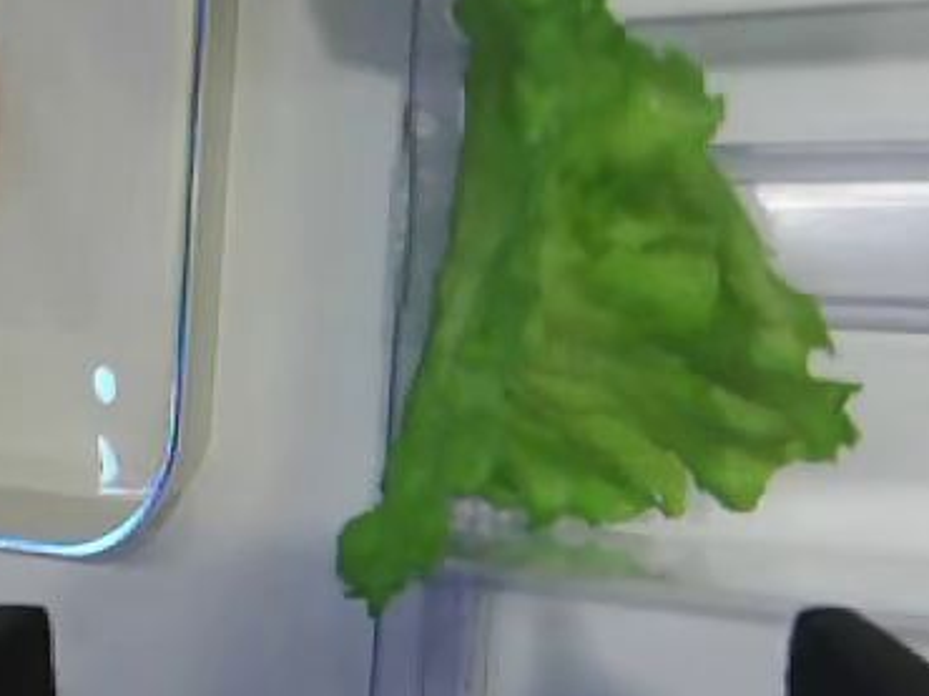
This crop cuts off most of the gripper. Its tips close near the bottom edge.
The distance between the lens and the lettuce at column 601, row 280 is 18 cm.
